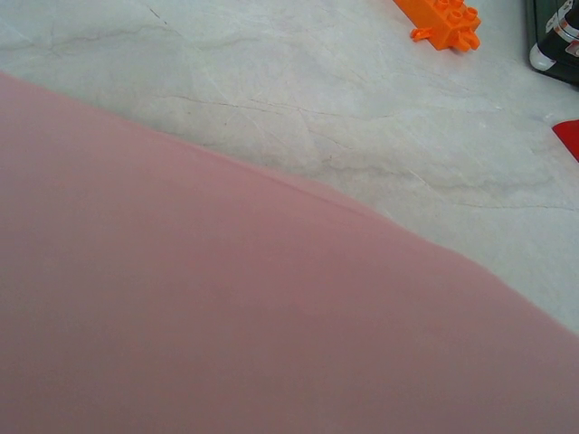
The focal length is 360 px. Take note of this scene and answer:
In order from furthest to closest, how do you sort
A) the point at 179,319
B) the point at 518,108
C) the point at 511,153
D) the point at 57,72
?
the point at 518,108 > the point at 511,153 > the point at 57,72 > the point at 179,319

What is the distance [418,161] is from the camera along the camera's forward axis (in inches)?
8.45

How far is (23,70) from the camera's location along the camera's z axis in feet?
0.636

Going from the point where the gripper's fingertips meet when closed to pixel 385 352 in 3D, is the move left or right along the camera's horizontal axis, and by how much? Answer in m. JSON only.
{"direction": "right", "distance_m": 0.041}

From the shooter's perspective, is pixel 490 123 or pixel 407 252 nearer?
pixel 407 252

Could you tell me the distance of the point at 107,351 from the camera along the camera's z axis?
13.3 cm

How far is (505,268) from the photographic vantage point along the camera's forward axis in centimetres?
19.1

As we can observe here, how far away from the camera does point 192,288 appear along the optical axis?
148mm

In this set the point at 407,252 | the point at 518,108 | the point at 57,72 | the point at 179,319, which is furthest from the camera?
the point at 518,108

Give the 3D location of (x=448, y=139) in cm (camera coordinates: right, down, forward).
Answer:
(10.5, -5.1, 22.8)

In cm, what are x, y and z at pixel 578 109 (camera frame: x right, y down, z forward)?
(22.2, -8.2, 26.7)

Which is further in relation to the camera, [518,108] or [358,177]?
[518,108]

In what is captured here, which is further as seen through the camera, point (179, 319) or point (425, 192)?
point (425, 192)

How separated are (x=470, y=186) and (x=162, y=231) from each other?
17.7 centimetres

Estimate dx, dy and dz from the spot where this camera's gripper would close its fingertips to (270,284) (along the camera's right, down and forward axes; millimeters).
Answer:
(-8, -7, 60)

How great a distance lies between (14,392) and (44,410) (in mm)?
12

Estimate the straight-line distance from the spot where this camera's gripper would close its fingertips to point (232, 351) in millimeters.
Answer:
54

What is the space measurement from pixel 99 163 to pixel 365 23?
218mm

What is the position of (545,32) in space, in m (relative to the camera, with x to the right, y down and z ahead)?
(0.193, -0.138, 0.262)

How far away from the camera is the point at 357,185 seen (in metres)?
0.198

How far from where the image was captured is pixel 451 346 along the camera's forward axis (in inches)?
6.10

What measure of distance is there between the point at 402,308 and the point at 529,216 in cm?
11.6

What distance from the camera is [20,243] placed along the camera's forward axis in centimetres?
14.4

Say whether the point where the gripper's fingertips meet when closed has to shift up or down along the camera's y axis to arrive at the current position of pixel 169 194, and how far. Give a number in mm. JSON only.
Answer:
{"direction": "up", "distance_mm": 46}

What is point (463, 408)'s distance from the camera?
0.477 ft

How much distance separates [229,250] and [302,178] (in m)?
0.061

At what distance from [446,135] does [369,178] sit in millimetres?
70
